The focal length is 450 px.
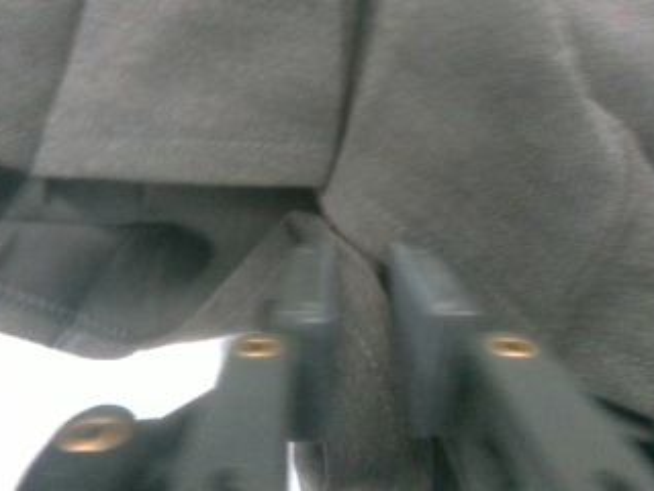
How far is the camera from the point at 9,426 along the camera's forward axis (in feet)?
0.537

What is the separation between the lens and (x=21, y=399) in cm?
16.7

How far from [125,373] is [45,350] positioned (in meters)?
0.035

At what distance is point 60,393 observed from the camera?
166mm

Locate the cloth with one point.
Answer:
(522, 154)

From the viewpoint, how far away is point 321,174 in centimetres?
14.4

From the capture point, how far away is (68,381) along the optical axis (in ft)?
0.549

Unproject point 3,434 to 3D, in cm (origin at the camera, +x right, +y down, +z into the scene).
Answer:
(-12.1, 7.1, 16.3)

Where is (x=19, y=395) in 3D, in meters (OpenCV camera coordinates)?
(-0.118, 0.058, 0.168)

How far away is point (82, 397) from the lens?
165 millimetres

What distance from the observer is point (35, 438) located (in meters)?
0.161

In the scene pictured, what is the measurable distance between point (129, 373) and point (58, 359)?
0.030 m

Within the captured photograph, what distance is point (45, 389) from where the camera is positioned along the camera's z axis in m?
0.167
